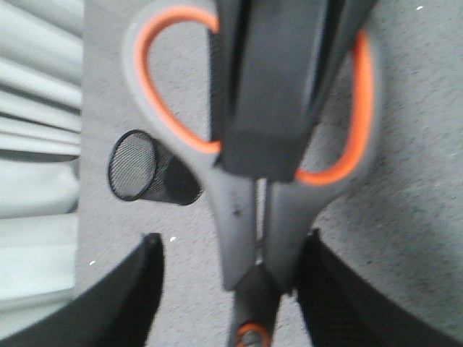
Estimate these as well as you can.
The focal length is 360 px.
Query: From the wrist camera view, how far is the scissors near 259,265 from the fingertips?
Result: That's about 0.015m.
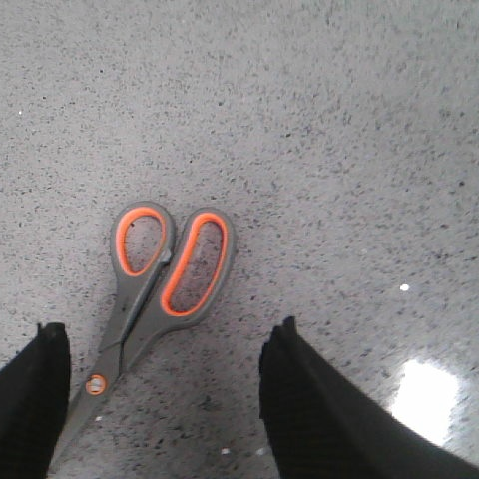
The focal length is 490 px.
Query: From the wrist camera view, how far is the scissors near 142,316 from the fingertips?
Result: That's about 0.166m.
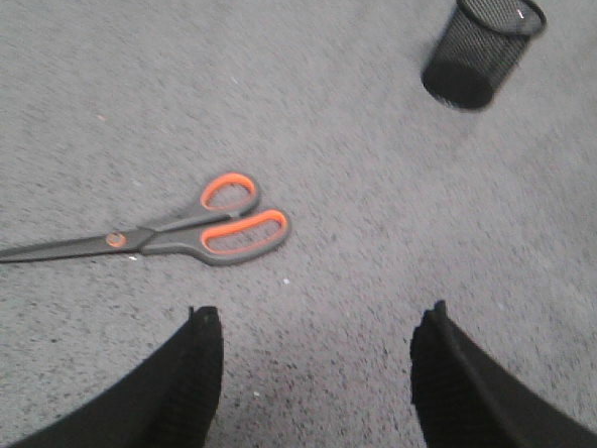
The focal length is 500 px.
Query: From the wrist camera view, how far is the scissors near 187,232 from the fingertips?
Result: That's about 0.253m.
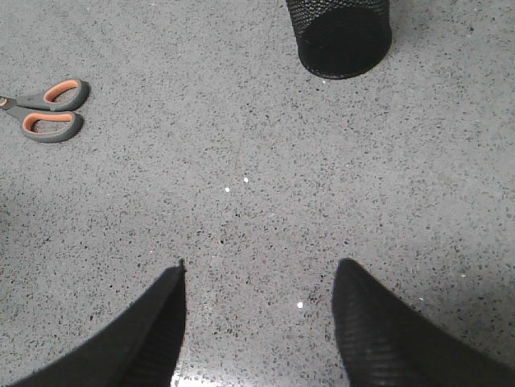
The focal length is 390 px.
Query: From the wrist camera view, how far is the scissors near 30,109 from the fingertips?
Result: That's about 0.433m.
